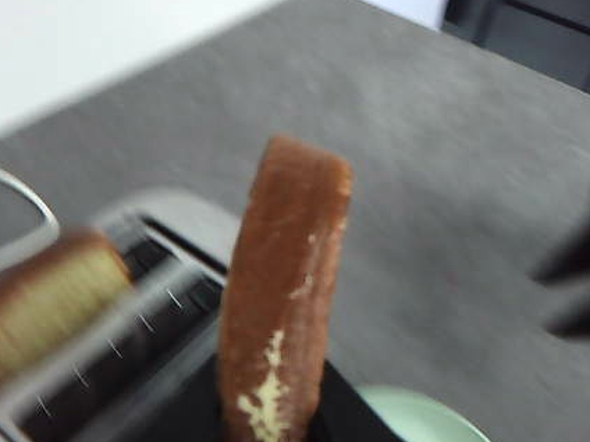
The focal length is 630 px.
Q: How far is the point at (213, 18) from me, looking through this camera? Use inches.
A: around 39.3 inches
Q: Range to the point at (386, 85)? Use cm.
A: around 94.0 centimeters
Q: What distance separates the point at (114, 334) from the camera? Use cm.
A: around 37.6 centimeters
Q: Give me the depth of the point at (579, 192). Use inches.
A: around 31.8 inches
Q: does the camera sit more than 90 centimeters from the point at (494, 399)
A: no
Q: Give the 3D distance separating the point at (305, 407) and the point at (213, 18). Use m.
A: around 0.982 meters
